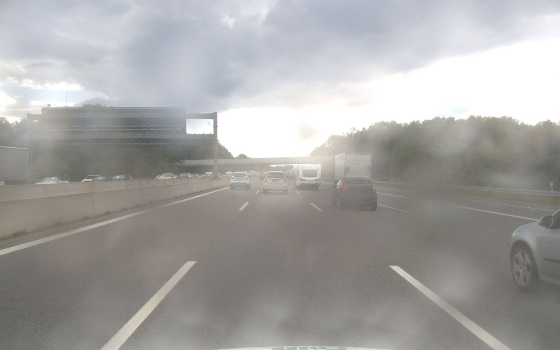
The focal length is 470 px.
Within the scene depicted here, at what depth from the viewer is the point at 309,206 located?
912 inches

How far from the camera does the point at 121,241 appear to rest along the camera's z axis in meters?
10.5

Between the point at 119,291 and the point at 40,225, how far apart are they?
750 cm

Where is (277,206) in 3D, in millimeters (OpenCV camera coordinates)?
(-334, 1569, 22523)

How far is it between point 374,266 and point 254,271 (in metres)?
2.02

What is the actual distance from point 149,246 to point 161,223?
15.2 feet

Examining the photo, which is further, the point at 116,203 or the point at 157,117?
the point at 157,117

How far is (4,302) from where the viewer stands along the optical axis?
5493mm

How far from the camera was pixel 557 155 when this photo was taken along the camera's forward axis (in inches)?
1790

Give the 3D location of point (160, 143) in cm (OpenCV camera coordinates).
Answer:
(-1840, -407, 6976)

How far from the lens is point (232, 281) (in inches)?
264

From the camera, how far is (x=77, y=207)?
1497cm

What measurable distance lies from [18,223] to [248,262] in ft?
21.6

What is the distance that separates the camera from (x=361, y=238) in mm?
11587

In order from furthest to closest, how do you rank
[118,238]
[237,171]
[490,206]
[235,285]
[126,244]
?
[237,171] → [490,206] → [118,238] → [126,244] → [235,285]

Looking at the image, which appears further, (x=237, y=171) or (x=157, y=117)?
(x=157, y=117)

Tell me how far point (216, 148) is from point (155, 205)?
46.4 m

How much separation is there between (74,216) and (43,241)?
4.19 meters

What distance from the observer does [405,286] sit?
6.57 meters

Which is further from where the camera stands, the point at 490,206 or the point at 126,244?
the point at 490,206

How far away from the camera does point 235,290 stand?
248 inches

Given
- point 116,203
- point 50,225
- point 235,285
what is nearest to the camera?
point 235,285

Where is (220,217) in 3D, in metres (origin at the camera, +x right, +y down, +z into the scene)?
(-2.28, 1.53, 16.78)
